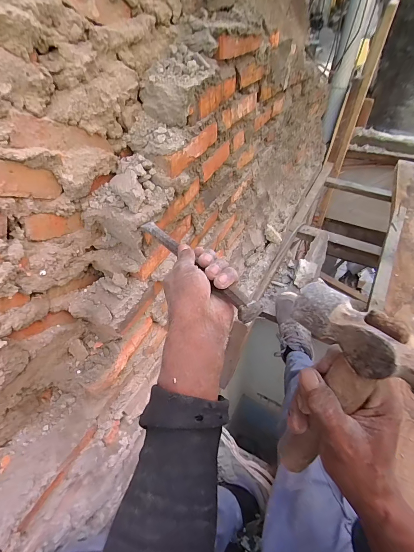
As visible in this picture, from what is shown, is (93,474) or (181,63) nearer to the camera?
(181,63)

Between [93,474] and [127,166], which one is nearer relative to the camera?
[127,166]

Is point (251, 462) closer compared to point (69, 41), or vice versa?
point (69, 41)

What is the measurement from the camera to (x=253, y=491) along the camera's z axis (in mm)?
666

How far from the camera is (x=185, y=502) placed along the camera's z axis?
0.816ft

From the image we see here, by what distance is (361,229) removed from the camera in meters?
2.122

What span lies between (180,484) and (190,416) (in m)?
0.054

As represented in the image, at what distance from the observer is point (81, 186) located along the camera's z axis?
0.453 meters

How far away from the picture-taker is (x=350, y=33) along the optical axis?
123.9 cm

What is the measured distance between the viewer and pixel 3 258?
0.401 m

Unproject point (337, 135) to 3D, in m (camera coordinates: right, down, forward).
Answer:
(0.716, -0.769, 1.617)

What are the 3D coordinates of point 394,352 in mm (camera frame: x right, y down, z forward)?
(123, 51, 194)

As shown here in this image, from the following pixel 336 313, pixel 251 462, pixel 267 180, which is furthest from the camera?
pixel 267 180

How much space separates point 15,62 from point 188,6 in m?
0.353

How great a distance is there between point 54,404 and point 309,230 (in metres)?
1.216

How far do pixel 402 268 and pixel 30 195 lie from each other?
1123mm

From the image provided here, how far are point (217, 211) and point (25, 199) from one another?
428 mm

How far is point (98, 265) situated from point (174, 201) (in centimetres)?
18.3

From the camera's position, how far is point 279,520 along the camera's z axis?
1.626 feet

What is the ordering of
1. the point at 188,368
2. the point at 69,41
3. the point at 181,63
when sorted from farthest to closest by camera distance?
the point at 181,63 → the point at 69,41 → the point at 188,368

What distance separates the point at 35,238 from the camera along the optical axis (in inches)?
17.14

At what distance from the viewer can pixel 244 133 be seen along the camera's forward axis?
725mm

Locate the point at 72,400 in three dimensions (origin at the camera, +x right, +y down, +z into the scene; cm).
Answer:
(-24.4, 22.5, 53.3)
